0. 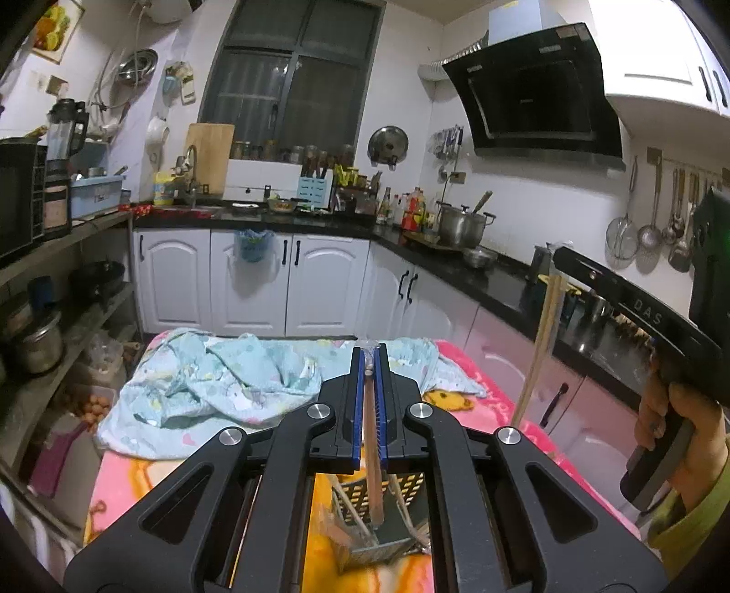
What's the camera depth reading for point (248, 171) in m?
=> Roughly 1.598 meters
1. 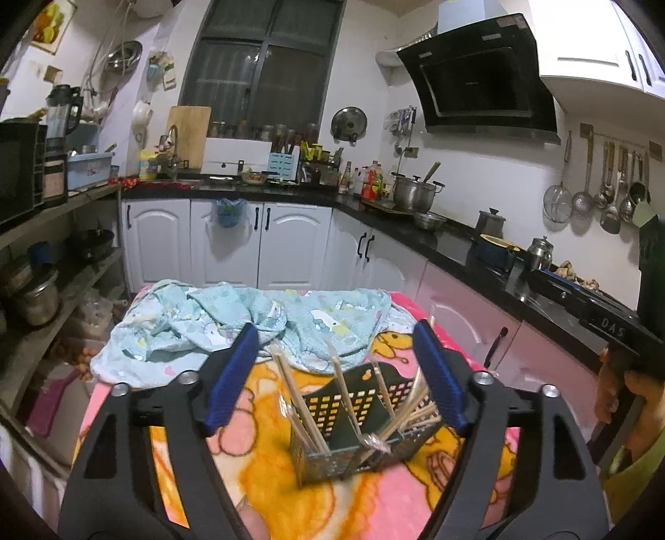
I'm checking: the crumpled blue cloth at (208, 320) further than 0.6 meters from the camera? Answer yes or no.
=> No
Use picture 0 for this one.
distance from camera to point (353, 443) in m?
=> Roughly 0.070 meters
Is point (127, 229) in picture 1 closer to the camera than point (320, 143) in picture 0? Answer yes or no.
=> Yes
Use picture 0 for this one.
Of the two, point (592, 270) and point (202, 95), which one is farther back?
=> Point (202, 95)
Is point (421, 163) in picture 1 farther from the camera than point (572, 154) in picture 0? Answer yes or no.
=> Yes
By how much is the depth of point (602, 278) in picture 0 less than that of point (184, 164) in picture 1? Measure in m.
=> 1.350 meters
